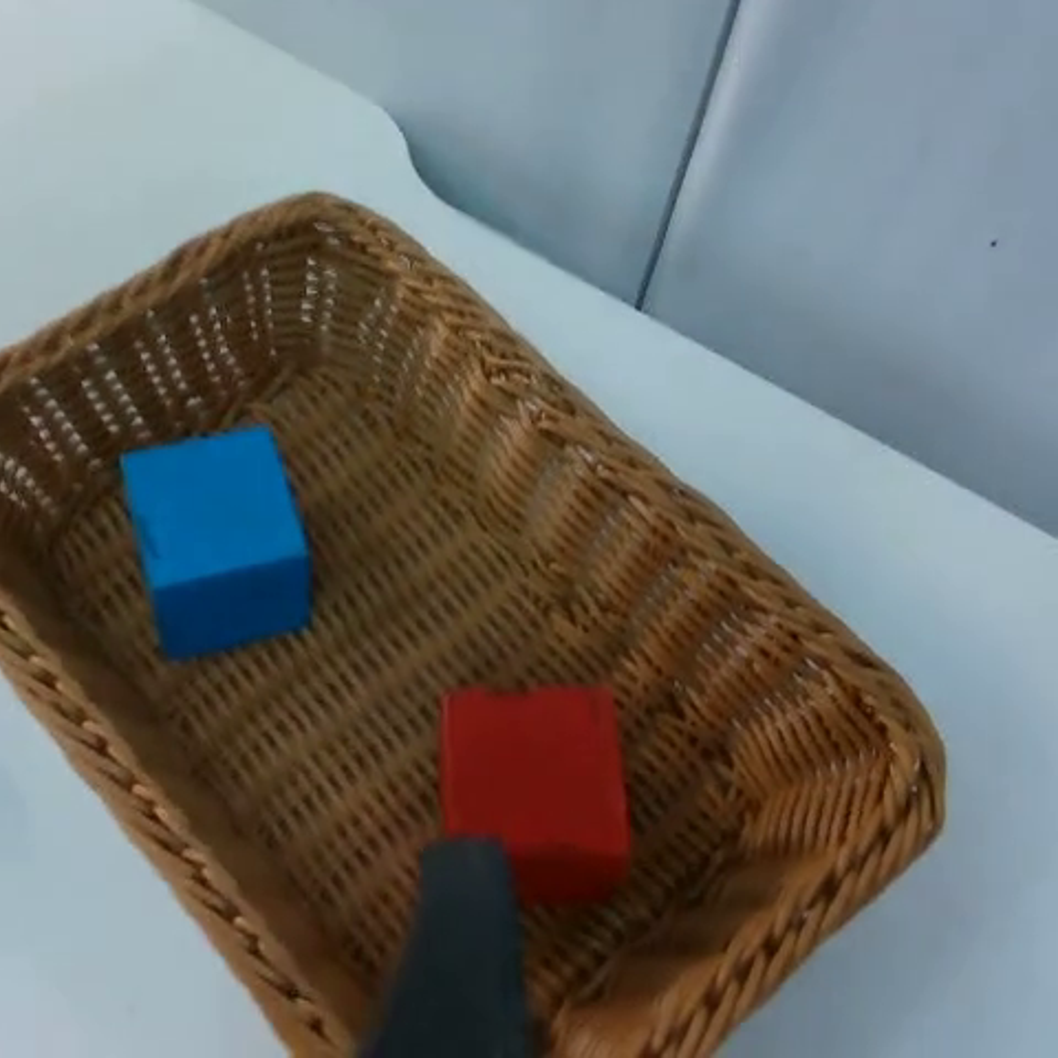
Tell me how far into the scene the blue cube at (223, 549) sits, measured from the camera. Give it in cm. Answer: 40.4 cm
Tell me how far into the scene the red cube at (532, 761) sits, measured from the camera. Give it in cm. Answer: 37.2 cm
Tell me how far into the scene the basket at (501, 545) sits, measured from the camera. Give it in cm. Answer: 46.6 cm
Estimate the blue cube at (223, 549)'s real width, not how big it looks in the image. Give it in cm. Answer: 5.0 cm
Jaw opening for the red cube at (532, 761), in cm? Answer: 5.0 cm
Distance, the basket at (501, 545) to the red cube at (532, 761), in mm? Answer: 112 mm
